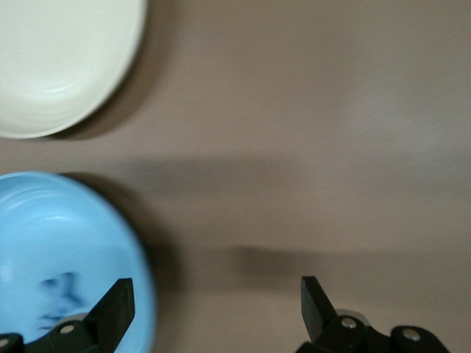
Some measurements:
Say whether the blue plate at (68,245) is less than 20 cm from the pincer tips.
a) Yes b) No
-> a
